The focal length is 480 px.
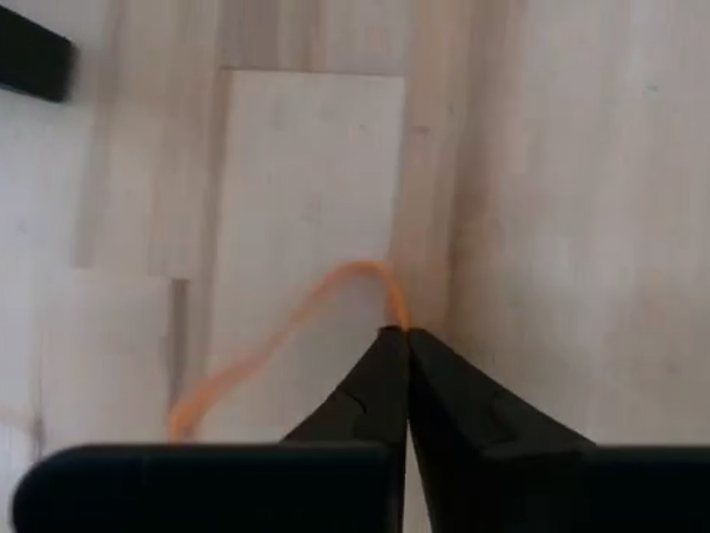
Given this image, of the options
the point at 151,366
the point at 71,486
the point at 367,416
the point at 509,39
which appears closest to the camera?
the point at 71,486

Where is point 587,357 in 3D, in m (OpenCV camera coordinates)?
(0.050, 0.019, 0.101)

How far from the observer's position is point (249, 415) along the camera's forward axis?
116 millimetres

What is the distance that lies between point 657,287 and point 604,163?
0.028 m

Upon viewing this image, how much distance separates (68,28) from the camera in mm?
118

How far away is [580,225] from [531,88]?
0.031 metres

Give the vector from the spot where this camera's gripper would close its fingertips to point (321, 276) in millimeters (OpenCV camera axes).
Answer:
(-20, -18, 2)

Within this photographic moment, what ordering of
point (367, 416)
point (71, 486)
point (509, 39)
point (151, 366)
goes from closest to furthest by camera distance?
point (71, 486)
point (367, 416)
point (509, 39)
point (151, 366)

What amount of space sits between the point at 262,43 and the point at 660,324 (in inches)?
4.18

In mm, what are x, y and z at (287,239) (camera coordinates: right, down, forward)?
(-16, -6, 112)

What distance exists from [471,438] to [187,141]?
93mm

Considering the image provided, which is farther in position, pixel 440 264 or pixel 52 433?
pixel 52 433

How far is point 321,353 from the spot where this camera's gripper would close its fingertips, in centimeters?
2.0

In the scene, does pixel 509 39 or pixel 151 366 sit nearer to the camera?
pixel 509 39

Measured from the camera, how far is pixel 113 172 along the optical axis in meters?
0.119

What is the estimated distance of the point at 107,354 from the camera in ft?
0.402

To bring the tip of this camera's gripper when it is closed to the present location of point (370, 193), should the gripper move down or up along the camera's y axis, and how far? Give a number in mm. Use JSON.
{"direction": "up", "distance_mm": 36}

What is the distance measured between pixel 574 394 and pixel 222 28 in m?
0.114

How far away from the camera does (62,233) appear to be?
123 millimetres

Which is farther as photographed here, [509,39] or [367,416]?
[509,39]

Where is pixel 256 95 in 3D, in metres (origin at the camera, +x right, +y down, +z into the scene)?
(-0.023, -0.039, 0.111)

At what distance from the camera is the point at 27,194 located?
124mm

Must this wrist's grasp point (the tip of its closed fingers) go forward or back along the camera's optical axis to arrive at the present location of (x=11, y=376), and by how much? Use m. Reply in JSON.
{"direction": "forward", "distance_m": 0.019}

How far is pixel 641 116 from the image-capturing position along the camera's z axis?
9.6 centimetres

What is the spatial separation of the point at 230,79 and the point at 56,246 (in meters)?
0.062

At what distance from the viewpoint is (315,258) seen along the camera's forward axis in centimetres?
11.1

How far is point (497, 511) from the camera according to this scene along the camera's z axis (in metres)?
0.053
